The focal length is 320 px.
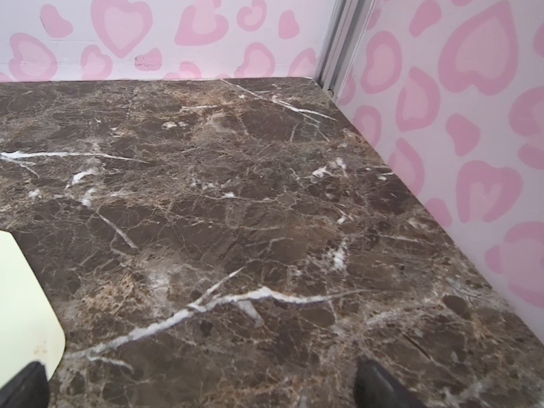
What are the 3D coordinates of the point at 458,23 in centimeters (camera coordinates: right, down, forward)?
(17.3, -16.4, 34.1)

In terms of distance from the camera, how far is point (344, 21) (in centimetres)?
43.9

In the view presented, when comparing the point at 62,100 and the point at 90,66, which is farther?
the point at 90,66

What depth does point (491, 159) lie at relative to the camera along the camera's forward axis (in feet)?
1.085

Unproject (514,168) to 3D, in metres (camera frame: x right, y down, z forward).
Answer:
(0.195, -0.030, 0.317)

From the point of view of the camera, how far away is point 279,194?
0.287 metres

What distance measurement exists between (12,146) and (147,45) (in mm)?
209

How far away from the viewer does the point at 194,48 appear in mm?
404

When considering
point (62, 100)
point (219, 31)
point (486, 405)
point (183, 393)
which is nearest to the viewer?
point (183, 393)

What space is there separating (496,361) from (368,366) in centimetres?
17.5

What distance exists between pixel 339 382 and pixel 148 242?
142 mm

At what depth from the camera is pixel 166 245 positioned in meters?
0.224

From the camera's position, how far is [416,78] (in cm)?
38.8

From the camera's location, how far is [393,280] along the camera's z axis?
25.4 centimetres

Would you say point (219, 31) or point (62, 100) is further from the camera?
point (219, 31)

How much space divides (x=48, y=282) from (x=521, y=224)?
14.46 inches

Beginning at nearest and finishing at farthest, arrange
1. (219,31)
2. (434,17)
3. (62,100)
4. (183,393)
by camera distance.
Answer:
(183,393) → (62,100) → (434,17) → (219,31)

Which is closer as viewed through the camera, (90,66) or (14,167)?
(14,167)

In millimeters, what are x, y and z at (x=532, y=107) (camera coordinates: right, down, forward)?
(200, -74, 301)

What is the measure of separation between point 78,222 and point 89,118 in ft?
0.443

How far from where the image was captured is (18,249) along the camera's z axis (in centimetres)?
18.8

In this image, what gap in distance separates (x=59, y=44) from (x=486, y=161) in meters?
0.471

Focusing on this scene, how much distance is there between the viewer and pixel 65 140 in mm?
269
